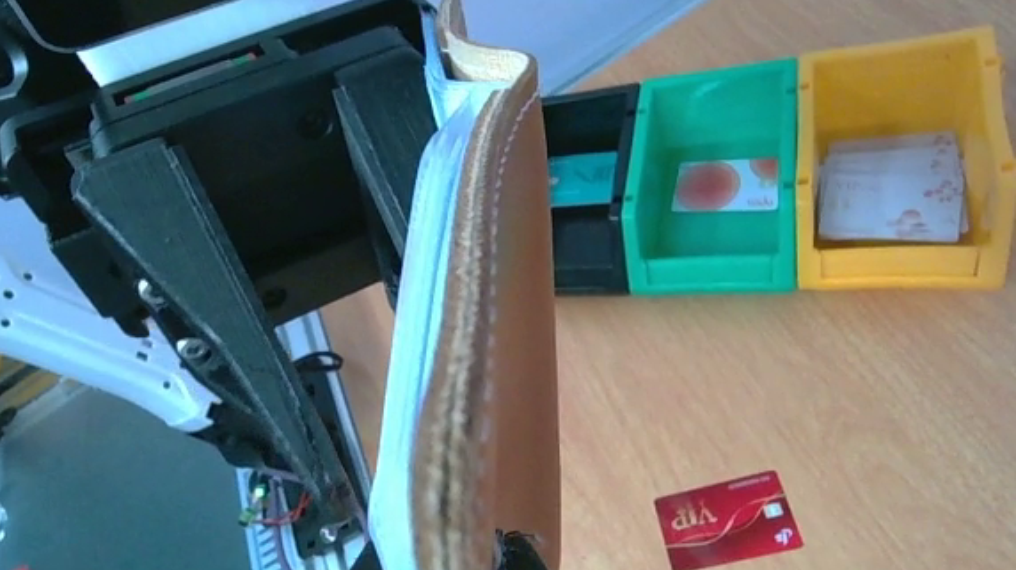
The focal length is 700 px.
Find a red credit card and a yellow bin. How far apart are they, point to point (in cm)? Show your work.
Red credit card: at (729, 521), depth ≈ 47.4 cm
Yellow bin: at (928, 82), depth ≈ 50.5 cm
Difference across the image ≈ 35.0 cm
Depth difference = 50.5 - 47.4 = 3.1 cm
Distance = √(difference across the image² + depth difference²) = √(35.0² + 3.1²) = 35.1 cm
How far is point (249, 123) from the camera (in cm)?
14.5
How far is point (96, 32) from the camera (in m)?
0.13
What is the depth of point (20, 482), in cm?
83.3
